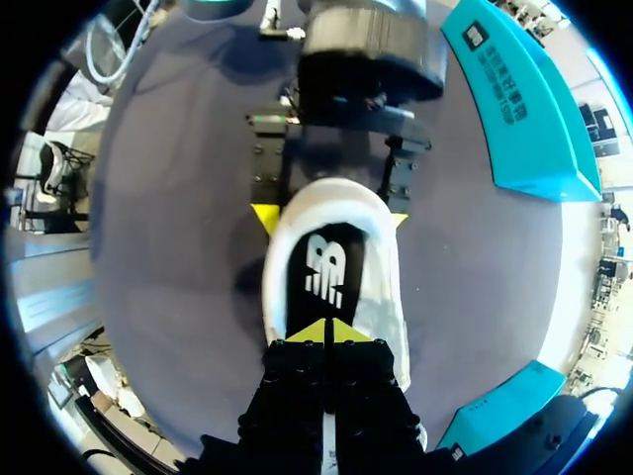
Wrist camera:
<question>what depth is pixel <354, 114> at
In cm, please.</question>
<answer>11.4 cm</answer>
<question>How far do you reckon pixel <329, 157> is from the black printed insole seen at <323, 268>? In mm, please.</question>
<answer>112 mm</answer>
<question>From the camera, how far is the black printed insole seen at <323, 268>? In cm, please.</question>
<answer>15.7 cm</answer>
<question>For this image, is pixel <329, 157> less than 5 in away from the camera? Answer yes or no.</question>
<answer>no</answer>
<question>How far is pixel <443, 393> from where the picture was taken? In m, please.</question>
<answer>0.238 m</answer>
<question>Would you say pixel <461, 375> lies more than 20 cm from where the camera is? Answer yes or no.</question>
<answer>yes</answer>
